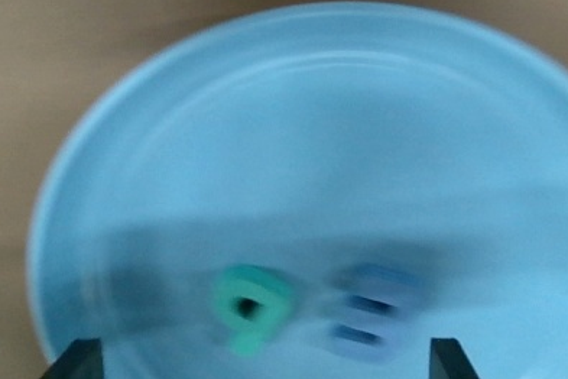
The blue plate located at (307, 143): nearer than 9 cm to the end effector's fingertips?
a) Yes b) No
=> a
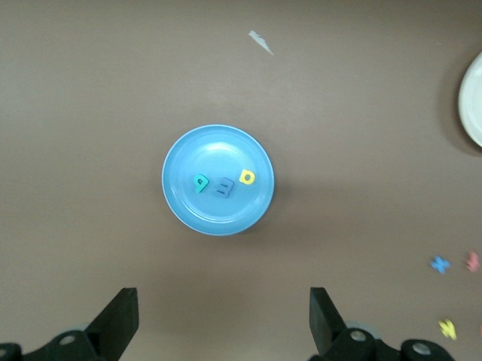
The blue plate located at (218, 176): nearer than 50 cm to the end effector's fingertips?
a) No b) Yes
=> b
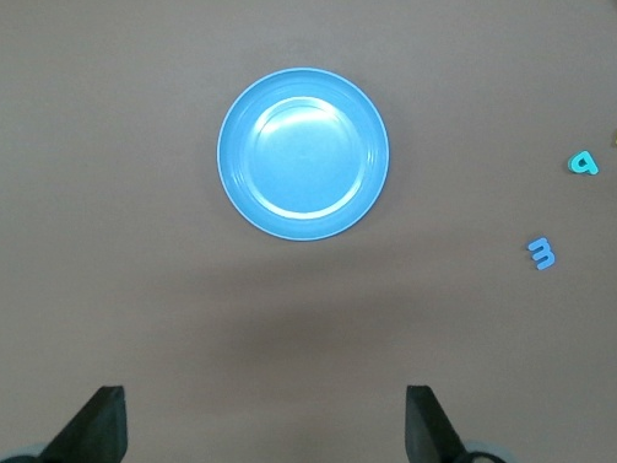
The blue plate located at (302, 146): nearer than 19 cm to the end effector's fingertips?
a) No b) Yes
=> a
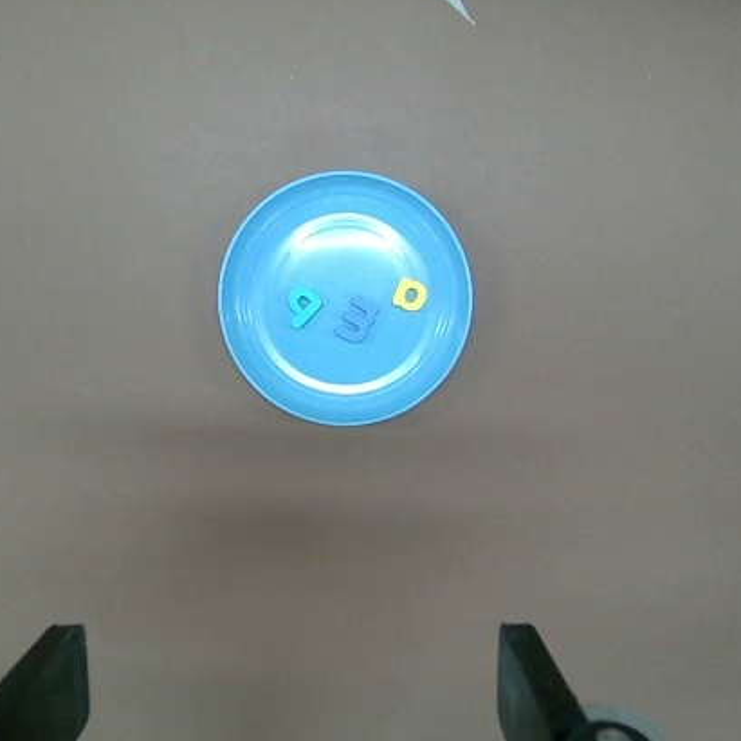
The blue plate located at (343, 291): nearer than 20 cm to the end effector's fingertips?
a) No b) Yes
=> a
